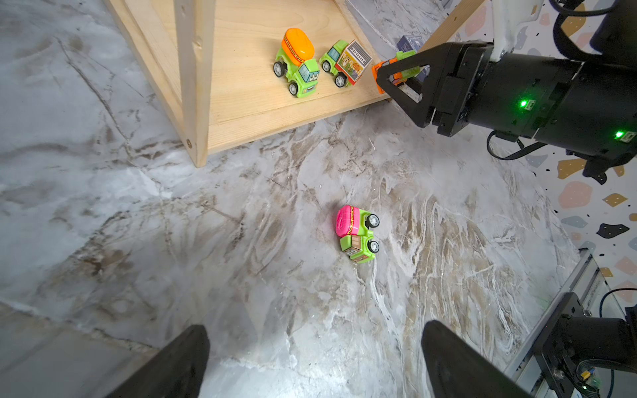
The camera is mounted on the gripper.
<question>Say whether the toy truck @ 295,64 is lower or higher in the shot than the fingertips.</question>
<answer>Higher.</answer>
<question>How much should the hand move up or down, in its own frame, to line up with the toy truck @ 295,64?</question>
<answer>Up by 10.6 centimetres.</answer>
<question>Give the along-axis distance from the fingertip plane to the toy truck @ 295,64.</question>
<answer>18.7 centimetres.</answer>
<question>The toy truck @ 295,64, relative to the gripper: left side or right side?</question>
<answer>Left.</answer>
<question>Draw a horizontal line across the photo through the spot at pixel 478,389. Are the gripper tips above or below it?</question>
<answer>Above.</answer>
